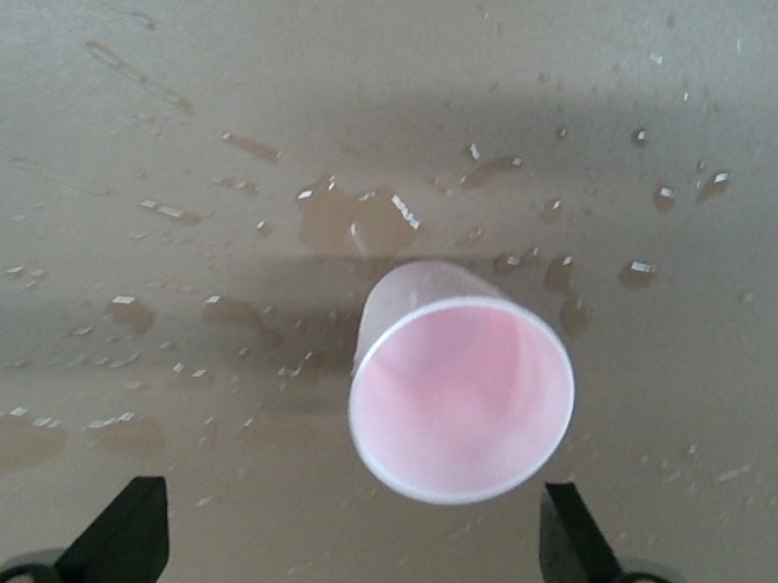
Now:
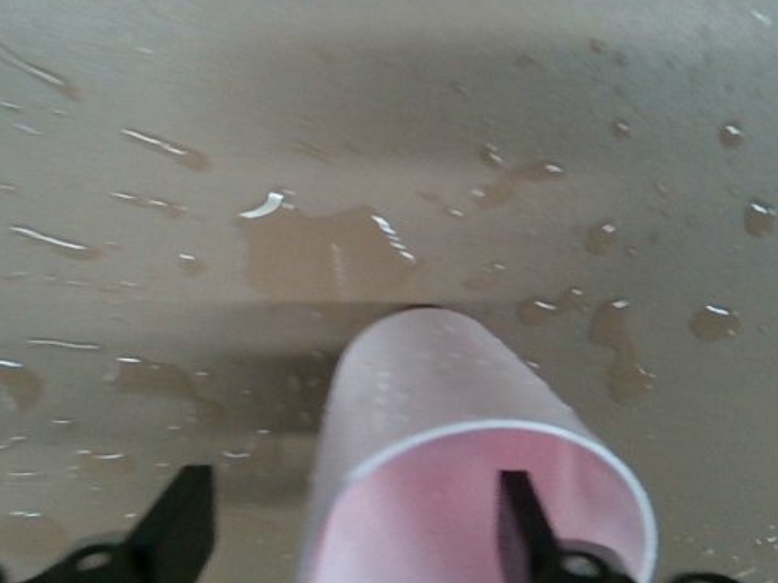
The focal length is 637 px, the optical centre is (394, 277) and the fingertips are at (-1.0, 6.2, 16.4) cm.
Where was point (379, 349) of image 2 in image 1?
[396, 283]
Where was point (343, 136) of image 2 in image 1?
[370, 139]
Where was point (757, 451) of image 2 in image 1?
[675, 377]
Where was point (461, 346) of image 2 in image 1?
[451, 274]
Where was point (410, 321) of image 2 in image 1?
[416, 266]
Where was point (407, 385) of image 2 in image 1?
[413, 291]
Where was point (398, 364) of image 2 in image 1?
[407, 283]
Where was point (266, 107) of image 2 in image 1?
[318, 119]
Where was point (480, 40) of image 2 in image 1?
[463, 74]
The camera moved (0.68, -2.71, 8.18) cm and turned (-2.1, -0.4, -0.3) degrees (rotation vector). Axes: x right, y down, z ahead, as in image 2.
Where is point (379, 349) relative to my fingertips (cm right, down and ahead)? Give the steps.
Match in image 1: (396, 283)
Lens distortion: small
Without the rotation = (396, 283) rotated by (2.1, 0.4, 0.3) degrees = (400, 260)
Shift in y = 260 - 349 = -89 px
Pixels from centre = 260 - 277 = -17 px
Depth = (focal length * move down - pixels from centre * move ahead) / shift = (637 * (-2.71) - (-17) * 8.18) / (-89) = (-1726.27 - (-139.06)) / (-89) = -1587.21 / (-89) = 17.8 cm
Right of the camera = (x - centre x) * depth / focal length = (379 - 394) * 17.8 / 637 = -0.4 cm
Down from the camera = (y - centre y) * depth / focal length = (349 - 277) * 17.8 / 637 = 2.0 cm
From the fingertips = (right, down, depth) - fingertips = (-0.4, 2.0, 17.8) - (-1.0, 6.2, 16.4) = (0.6, -4.2, 1.4) cm
Between the fingers? no
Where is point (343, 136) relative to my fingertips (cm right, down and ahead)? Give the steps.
Match in image 1: (370, 139)
Lens distortion: small
Without the rotation = (370, 139) rotated by (2.1, 0.4, 0.3) degrees = (375, 114)
Shift in x = 375 - 343 = 32 px
Pixels from centre = 375 - 394 = -19 px
Depth = (focal length * move right - pixels from centre * move ahead) / shift = (637 * 0.68 - (-19) * 8.18) / 32 = (433.16 - (-155.42)) / 32 = 588.58 / 32 = 18.4 cm
Right of the camera = (x - centre x) * depth / focal length = (343 - 394) * 18.4 / 637 = -1.5 cm
Down from the camera = (y - centre y) * depth / focal length = (136 - 277) * 18.4 / 637 = -4.1 cm
From the fingertips = (right, down, depth) - fingertips = (-1.5, -4.1, 18.4) - (-1.0, 6.2, 16.4) = (-0.5, -10.3, 2.0) cm
Between the fingers? no
